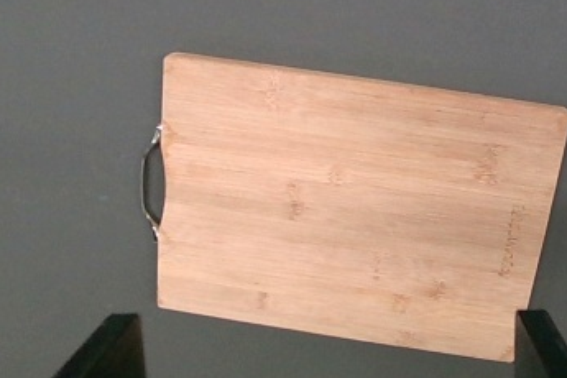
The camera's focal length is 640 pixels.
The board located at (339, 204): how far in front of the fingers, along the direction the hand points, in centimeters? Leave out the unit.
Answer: 37
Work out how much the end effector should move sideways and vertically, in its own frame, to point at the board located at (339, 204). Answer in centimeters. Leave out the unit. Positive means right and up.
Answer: -2, -5
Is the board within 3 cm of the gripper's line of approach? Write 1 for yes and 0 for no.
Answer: 0
